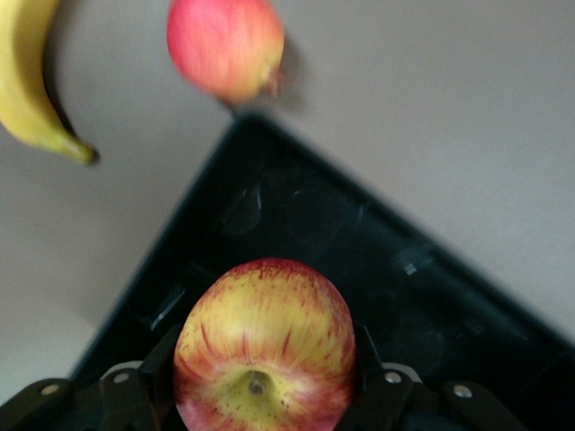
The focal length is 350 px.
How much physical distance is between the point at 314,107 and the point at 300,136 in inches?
0.99

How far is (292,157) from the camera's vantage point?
28.7 cm

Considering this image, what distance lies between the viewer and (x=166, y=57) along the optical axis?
0.28 m

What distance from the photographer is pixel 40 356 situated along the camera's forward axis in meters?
0.36

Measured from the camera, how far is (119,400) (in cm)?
9.7

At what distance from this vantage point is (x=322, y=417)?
12.0 cm

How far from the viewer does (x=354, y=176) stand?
0.936 feet

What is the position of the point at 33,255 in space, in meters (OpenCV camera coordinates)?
(-0.251, 0.035, 0.337)

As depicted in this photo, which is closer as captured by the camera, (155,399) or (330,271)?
(155,399)

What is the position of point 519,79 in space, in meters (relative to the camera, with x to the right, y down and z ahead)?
(0.171, -0.104, 0.257)

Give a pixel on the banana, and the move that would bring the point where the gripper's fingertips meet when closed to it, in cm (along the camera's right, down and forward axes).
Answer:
[31, 91], offset (-20.0, -16.7, 11.6)

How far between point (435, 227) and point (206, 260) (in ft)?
0.65

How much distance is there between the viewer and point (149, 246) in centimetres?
32.2

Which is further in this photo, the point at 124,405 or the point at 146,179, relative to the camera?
the point at 146,179

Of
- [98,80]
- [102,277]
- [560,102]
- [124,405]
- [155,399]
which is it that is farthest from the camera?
[102,277]

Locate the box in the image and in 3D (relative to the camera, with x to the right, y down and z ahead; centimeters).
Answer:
[404,269], at (9.6, 4.3, 29.3)

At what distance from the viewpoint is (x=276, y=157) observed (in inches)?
11.31

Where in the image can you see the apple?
(263, 350)

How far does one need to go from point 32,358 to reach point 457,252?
43.2cm

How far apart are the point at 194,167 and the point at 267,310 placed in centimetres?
21.0
